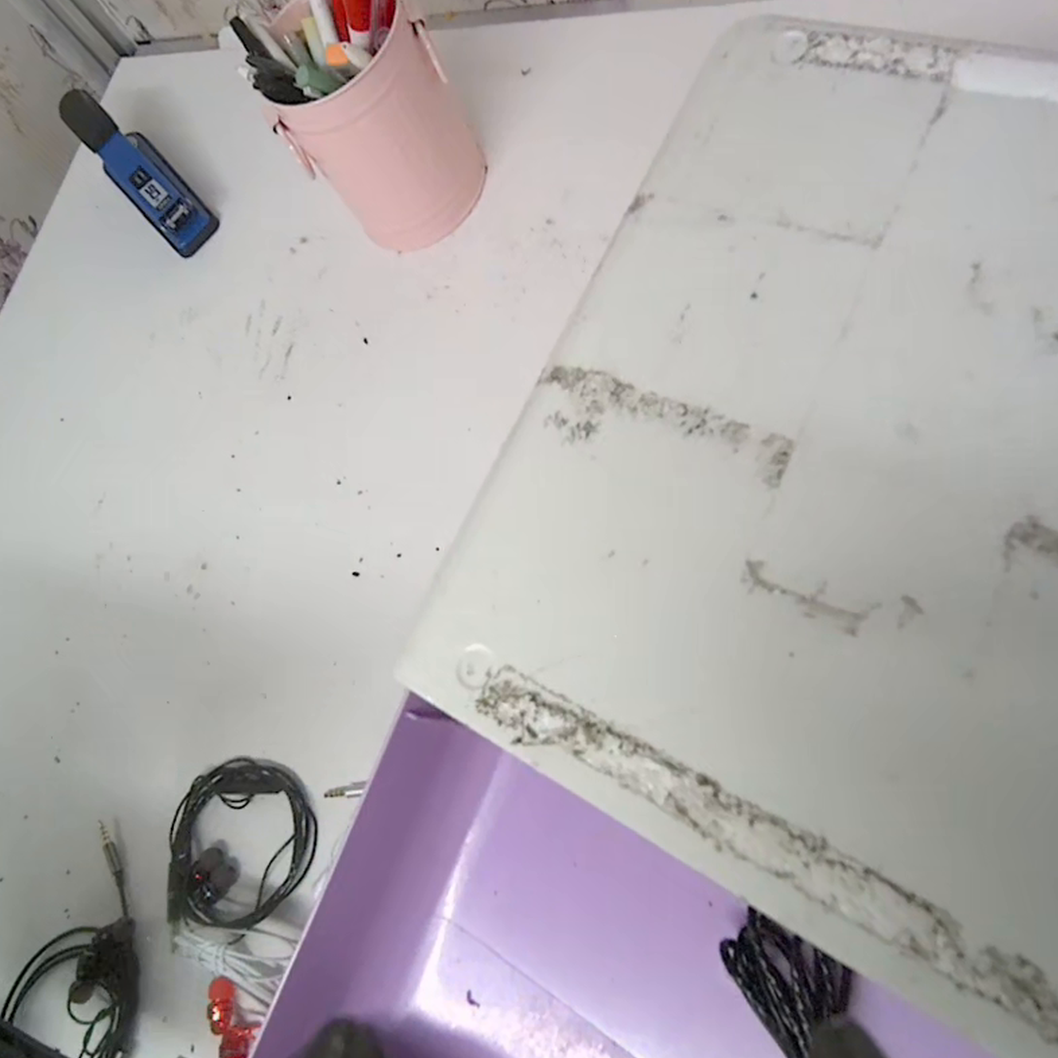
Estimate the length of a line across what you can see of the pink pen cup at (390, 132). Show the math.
True size ≈ 10.4 cm
Endpoints: (352, 79), (458, 224)
Size in the image = √((458 - 352)² + (224 - 79)²) = 180 px
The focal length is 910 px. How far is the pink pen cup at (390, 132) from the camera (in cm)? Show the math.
Distance = focal length × true size / size in the image = 910 × 10.4 / 180 = 52.6 cm
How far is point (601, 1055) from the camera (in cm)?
24.5
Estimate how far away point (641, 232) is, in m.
0.230
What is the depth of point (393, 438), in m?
0.533
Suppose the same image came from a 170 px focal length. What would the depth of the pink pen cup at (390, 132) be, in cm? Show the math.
Distance = focal length × true size / size in the image = 170 × 10.4 / 180 = 9.8 cm
